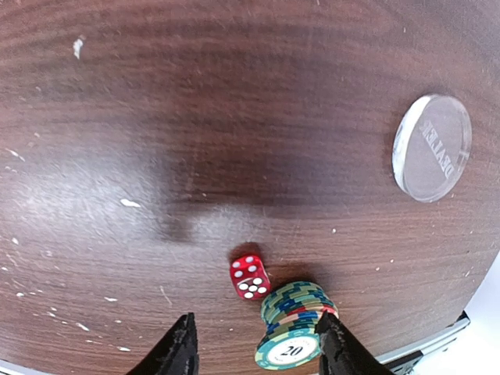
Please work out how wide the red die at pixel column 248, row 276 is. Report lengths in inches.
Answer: 0.6 inches
